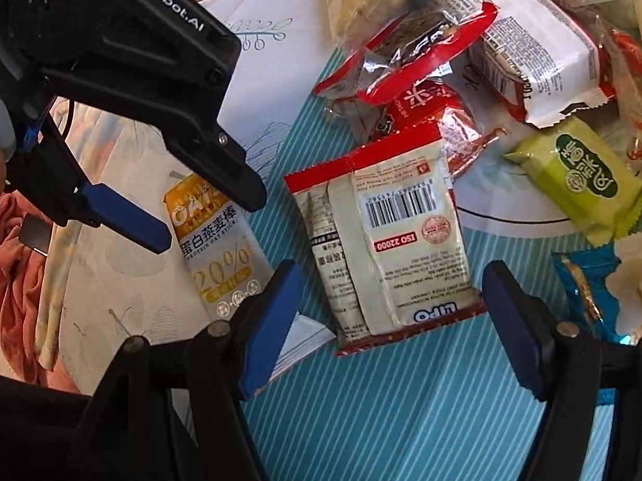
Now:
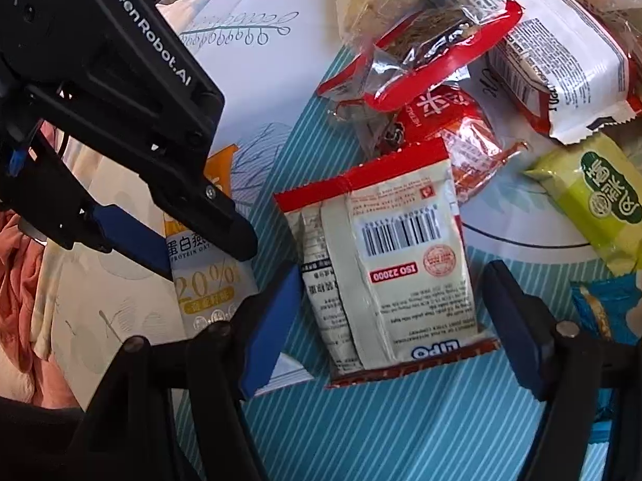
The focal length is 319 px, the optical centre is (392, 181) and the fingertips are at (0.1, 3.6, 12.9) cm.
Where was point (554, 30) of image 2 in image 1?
[527, 26]
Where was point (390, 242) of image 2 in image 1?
[391, 214]
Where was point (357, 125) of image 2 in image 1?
[351, 120]
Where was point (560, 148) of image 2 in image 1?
[536, 132]
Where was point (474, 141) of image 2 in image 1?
[456, 128]
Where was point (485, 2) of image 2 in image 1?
[463, 4]
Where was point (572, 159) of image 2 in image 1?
[547, 141]
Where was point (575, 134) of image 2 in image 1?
[549, 119]
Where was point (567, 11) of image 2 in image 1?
[539, 9]
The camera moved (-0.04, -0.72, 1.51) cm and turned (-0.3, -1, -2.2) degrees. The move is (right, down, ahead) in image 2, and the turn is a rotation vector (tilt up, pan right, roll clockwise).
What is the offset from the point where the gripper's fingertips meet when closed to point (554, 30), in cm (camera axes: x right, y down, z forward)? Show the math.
Same point in image 1: (527, 26)
Lens distortion: too large to triangulate
Depth by eye ≈ 11.8 cm
Right of the camera ≈ 7.3 cm
Down from the camera ≈ -6.8 cm
From the fingertips = (right, down, depth) − fingertips = (7.3, -6.8, 11.8) − (0.1, 3.6, 12.9) = (7.2, -10.4, -1.1) cm
Is that point where the fingertips would close? no
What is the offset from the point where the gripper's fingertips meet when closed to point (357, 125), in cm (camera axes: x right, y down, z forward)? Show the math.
Same point in image 1: (351, 120)
Lens distortion: small
With the camera's turn undone = (351, 120) rotated by (0.3, 1, 2.2) degrees = (359, 117)
Disparity in y = 117 − 125 = -8 px, too small to triangulate
Depth by eye ≈ 15.2 cm
Right of the camera = (x − centre x) × depth / focal length = (357 − 392) × 15.2 / 319 = -1.7 cm
Down from the camera = (y − centre y) × depth / focal length = (125 − 181) × 15.2 / 319 = -2.7 cm
From the fingertips = (right, down, depth) − fingertips = (-1.7, -2.7, 15.2) − (0.1, 3.6, 12.9) = (-1.8, -6.3, 2.3) cm
Is that point where the fingertips would close? no
